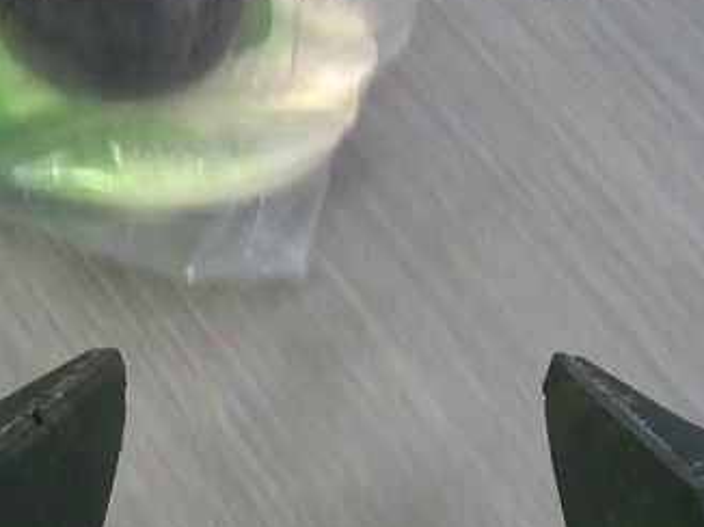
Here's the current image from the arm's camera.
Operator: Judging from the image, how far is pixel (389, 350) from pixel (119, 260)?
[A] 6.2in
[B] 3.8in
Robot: B
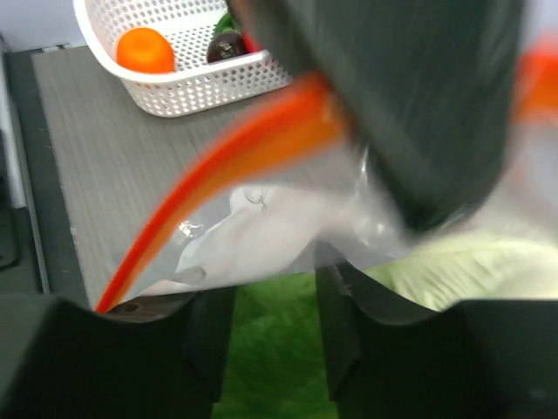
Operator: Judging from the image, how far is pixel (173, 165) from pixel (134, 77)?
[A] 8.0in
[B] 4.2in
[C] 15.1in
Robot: B
